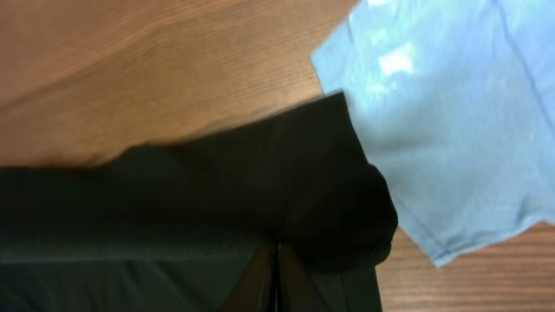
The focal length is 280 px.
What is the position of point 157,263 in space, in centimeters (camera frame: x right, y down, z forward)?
(-12.9, 11.9, 30.7)

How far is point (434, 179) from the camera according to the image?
0.215 meters

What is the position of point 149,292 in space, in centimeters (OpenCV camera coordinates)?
(-14.1, 15.5, 31.5)

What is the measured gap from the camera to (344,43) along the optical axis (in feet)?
0.721

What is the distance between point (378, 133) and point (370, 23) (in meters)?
0.084

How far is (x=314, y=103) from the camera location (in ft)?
0.771

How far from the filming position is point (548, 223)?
7.82 inches

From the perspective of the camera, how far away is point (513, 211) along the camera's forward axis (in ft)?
0.662

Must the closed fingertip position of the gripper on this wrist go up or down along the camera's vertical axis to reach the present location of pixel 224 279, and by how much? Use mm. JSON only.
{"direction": "down", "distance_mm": 92}

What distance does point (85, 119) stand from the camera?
31.3cm

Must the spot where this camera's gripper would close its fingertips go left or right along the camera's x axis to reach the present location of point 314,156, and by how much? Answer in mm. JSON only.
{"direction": "right", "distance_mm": 34}

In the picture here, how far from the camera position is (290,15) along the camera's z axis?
232 millimetres

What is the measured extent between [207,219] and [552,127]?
10.65 inches

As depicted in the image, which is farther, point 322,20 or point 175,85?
point 175,85

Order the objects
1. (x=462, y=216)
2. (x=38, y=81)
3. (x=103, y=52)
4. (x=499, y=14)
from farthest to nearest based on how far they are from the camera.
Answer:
(x=38, y=81)
(x=103, y=52)
(x=462, y=216)
(x=499, y=14)

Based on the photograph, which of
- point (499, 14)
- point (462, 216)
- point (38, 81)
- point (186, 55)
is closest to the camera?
point (499, 14)

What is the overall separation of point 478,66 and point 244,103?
18.2 cm

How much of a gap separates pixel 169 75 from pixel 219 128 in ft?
0.241

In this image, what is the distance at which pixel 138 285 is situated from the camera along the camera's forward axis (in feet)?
1.046

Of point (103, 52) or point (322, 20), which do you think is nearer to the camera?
point (322, 20)

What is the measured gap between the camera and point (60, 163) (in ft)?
1.097

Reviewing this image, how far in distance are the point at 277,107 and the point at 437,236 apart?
166 millimetres

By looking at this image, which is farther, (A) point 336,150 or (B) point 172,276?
(B) point 172,276

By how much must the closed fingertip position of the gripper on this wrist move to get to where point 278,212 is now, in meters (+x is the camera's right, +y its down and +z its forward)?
(0.004, 0.017, 0.157)

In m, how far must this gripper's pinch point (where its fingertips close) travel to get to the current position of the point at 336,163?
0.152

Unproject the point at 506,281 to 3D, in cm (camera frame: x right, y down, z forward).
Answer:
(17.6, 9.6, 21.2)

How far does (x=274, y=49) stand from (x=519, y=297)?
272 millimetres
